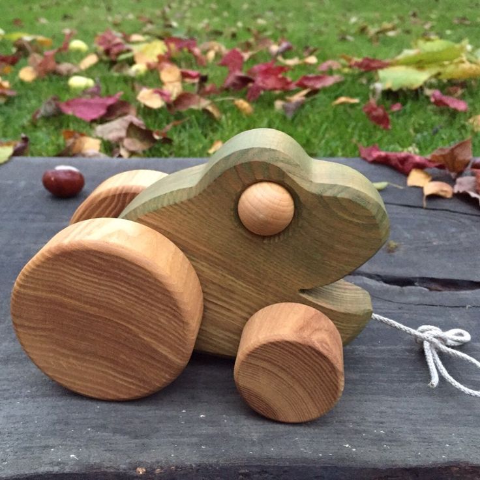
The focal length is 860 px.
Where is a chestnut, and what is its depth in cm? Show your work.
Position in the image: (63, 181)
Edges: (42, 180), (84, 182)
Size in pixels = √((84 - 42)² + (182 - 180)²) = 42 px
True size ≈ 2.8 cm
Depth = focal length · true size / size in pixels = 860 · 2.8 / 42 = 57.3 cm
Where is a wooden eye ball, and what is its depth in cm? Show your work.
Position in the image: (266, 208)
Edges: (237, 209), (294, 208)
Size in pixels = √((294 - 237)² + (209 - 208)²) = 57 px
True size ≈ 2.5 cm
Depth = focal length · true size / size in pixels = 860 · 2.5 / 57 = 37.7 cm
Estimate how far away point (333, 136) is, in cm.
73.4
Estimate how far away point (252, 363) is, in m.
0.38
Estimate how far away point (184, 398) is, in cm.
40.3
